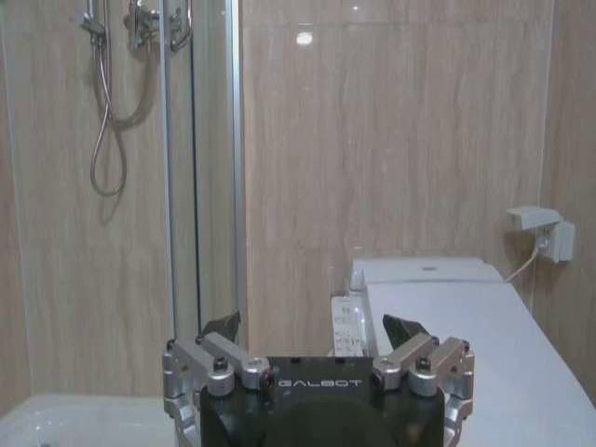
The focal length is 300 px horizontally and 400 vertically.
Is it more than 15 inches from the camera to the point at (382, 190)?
yes

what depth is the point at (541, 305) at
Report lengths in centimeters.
94.9 centimeters

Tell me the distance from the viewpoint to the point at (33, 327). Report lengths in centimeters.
102.6 centimeters

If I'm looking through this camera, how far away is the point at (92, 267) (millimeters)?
1018 millimeters

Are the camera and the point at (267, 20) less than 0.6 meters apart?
no

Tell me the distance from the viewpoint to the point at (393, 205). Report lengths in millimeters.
960 millimeters

